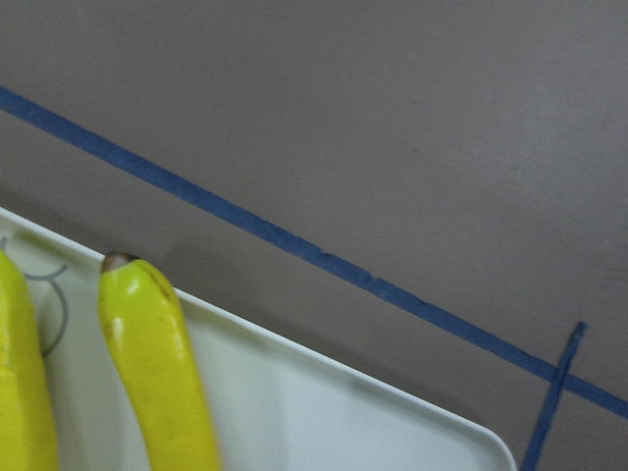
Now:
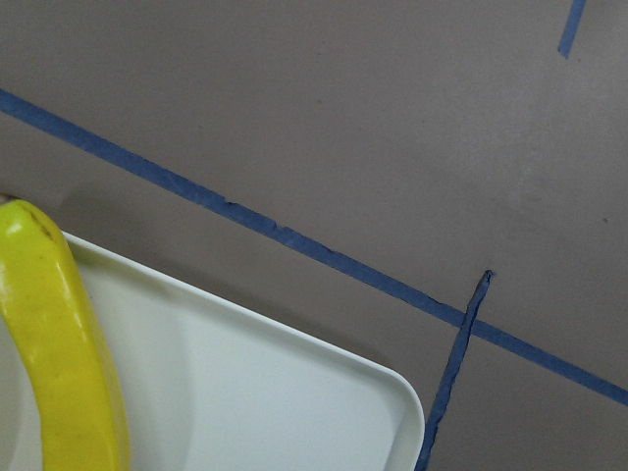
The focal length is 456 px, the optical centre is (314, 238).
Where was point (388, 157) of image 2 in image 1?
[481, 206]
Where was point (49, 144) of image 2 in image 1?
[156, 197]
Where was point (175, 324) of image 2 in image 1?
[273, 378]
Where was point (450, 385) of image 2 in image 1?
[541, 441]
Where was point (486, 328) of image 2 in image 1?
[578, 382]
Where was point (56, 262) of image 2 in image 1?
[173, 324]
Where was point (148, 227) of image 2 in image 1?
[249, 279]
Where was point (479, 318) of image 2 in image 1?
[571, 372]
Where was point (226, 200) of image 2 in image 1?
[322, 251]
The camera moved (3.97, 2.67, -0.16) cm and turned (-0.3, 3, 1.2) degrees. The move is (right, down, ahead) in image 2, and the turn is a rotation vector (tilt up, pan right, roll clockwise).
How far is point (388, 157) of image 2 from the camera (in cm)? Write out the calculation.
In image 1: (481, 206)
Lens distortion: small
Corrected for the turn = (481, 206) rotated by (0.3, -3, -1.2) degrees = (454, 201)
Parallax in x = 454 - 388 = 66 px
Pixels from centre = 454 - 314 = 140 px
Depth = (focal length * move right - pixels from centre * move ahead) / parallax = (456 * 3.97 - 140 * (-0.16)) / 66 = (1810.32 - (-22.4)) / 66 = 1832.72 / 66 = 27.8 cm
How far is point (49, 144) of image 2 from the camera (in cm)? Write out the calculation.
In image 1: (156, 197)
Lens distortion: small
Corrected for the turn = (156, 197) rotated by (0.3, -3, -1.2) degrees = (128, 197)
Parallax in x = 128 - 49 = 79 px
Pixels from centre = 128 - 314 = -186 px
Depth = (focal length * move right - pixels from centre * move ahead) / parallax = (456 * 3.97 - (-186) * (-0.16)) / 79 = (1810.32 - 29.76) / 79 = 1780.56 / 79 = 22.5 cm
